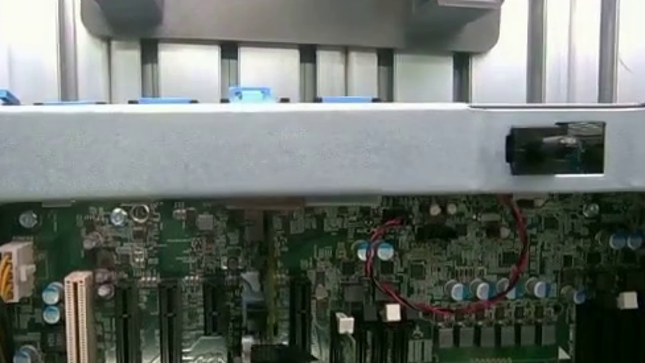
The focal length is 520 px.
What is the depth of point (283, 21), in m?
0.26
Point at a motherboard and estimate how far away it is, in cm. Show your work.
Pixel: (218, 296)
Edge pixels: (13, 331), (575, 326)
Apparent size = sqrt((575 - 13)^2 + (331 - 326)^2) = 562 px
True size: about 27.3 cm
Depth = focal length * true size / apparent size = 520 * 27.3 / 562 = 25.3 cm
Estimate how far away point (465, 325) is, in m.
0.25
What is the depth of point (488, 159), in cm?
9.7
